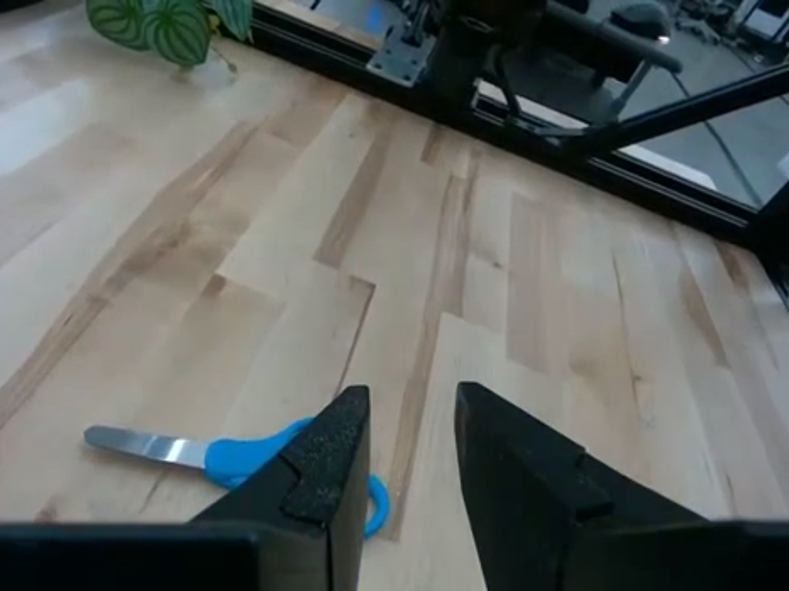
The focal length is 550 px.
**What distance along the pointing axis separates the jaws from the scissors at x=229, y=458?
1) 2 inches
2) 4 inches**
2

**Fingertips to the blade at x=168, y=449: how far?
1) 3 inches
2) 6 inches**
2

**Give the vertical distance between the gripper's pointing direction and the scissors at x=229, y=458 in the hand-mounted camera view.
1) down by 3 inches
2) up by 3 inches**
1

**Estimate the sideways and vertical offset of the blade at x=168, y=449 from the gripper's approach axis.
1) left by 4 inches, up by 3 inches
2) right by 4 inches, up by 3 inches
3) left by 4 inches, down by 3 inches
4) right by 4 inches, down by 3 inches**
3

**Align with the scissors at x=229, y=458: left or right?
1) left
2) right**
1

